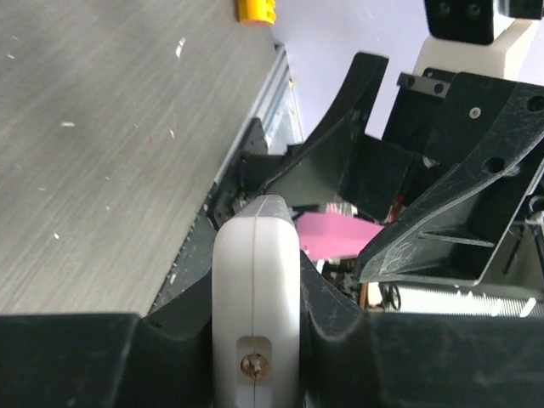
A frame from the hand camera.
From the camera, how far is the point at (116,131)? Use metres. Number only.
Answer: 0.293
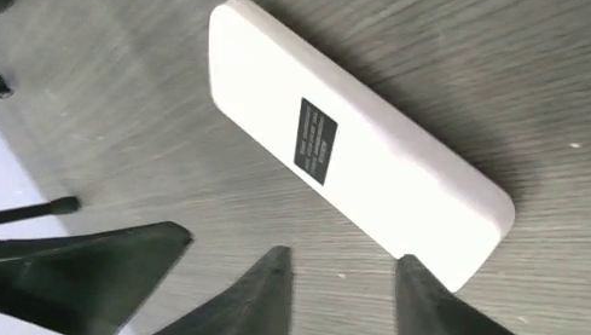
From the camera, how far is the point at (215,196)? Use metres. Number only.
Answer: 0.326
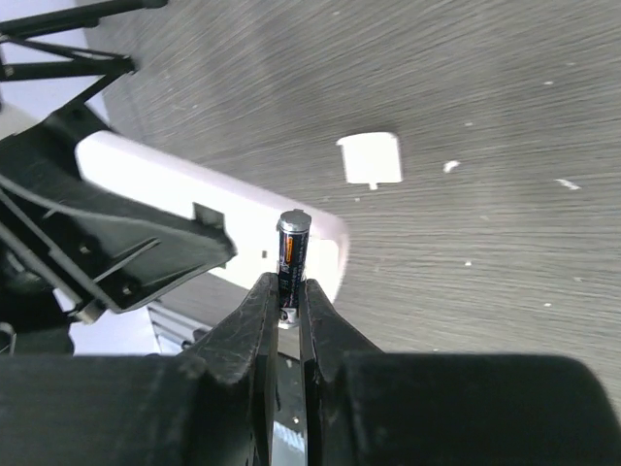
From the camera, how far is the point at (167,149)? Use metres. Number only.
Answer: 0.546
